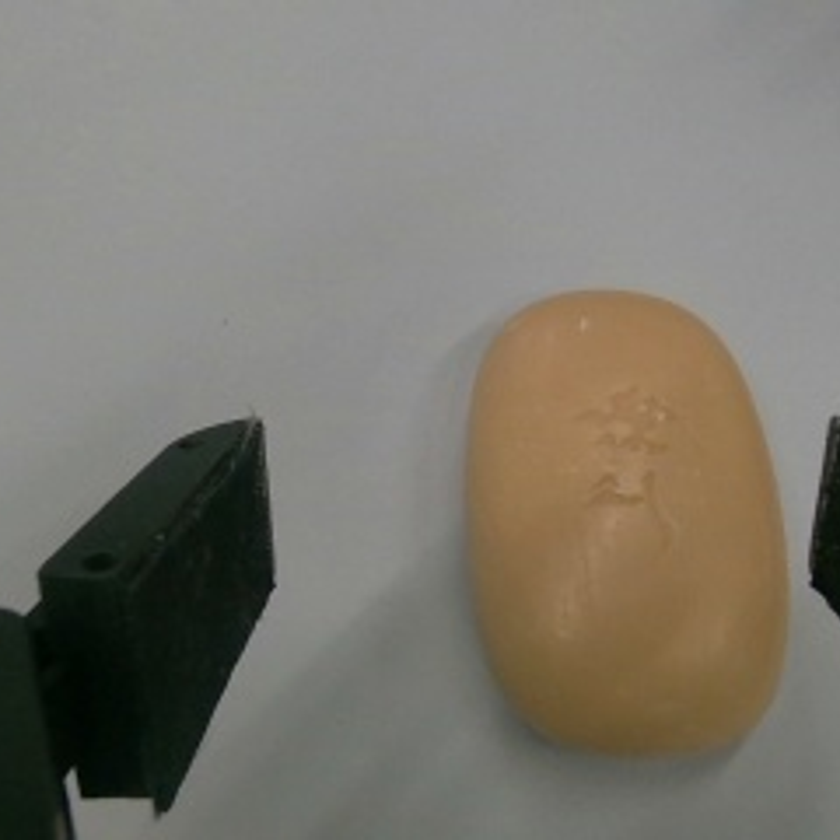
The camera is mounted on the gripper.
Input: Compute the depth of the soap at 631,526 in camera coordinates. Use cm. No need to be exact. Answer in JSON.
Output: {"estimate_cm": 13}
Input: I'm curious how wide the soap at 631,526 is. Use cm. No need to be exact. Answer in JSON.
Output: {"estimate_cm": 5}
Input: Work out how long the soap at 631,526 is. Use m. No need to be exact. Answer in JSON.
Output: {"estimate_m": 0.09}
